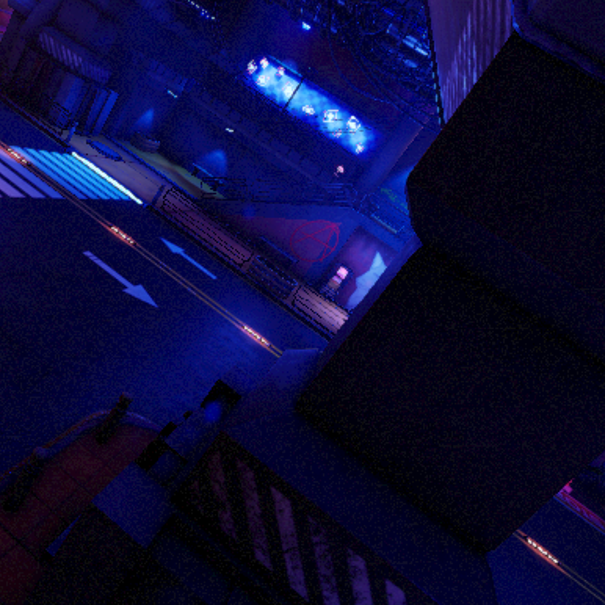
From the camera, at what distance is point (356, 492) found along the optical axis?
182 inches

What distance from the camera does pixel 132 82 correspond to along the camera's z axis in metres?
28.2

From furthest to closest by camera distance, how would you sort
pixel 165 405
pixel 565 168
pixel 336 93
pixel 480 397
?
pixel 336 93 → pixel 165 405 → pixel 480 397 → pixel 565 168

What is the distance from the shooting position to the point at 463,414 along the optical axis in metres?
4.56

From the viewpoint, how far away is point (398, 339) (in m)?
4.53

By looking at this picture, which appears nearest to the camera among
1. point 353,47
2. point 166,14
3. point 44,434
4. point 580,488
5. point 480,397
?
point 480,397

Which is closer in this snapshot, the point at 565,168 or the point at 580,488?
the point at 565,168

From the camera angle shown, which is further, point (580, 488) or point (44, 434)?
point (580, 488)

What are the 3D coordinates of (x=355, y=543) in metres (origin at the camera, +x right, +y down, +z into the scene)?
(0.42, 2.06, 4.42)

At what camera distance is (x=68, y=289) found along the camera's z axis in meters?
12.4

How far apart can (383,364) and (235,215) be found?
24.9m

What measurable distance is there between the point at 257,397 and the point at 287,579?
1.68m

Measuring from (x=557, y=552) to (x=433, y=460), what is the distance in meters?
16.5

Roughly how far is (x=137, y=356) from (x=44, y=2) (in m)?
23.7

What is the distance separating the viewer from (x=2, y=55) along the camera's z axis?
2644 centimetres

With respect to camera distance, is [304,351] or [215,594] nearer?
[215,594]

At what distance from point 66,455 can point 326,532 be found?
207 inches

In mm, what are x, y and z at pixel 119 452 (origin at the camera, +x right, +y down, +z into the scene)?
(-3285, 2674, 8598)

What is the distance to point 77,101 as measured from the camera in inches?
970

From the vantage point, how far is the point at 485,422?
4.54 m

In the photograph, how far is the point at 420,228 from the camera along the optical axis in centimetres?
417

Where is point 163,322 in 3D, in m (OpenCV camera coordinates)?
(-4.10, 0.57, 14.19)

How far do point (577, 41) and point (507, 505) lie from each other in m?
3.59
